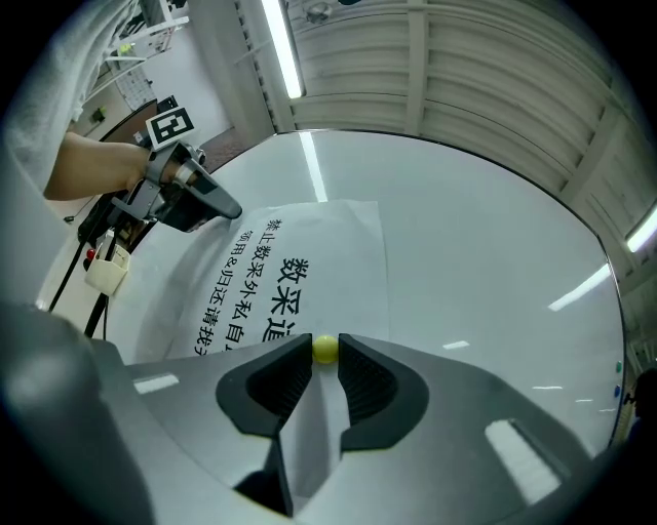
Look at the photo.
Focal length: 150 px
<question>Find the small yellow-green magnet ball and give the pixel.</question>
<answer>(325, 350)</answer>
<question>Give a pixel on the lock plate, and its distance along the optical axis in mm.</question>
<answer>No lock plate in view</answer>
